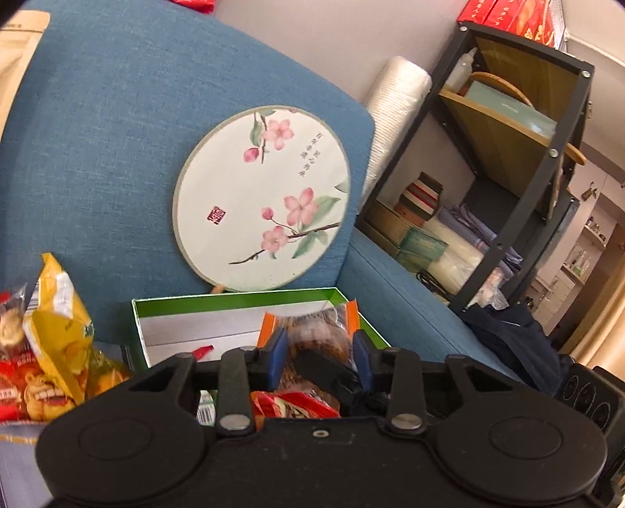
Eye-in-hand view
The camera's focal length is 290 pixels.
Q: Is the surface at column 483, row 65 at a shallower depth than the surface at column 269, row 381? True or false?
A: false
Q: What's the range from the camera to the surface at column 343, row 49?
A: approx. 343 millimeters
Q: What depth would a depth sensor at the camera report for the surface at column 189, row 139?
A: approx. 218 millimeters
Q: I want to know how far the surface at column 366, row 83 is from the camera.
A: approx. 407 millimeters
Q: I'm trying to tell which is farther from the camera, the surface at column 386, row 321 or the surface at column 134, row 210.
A: the surface at column 386, row 321
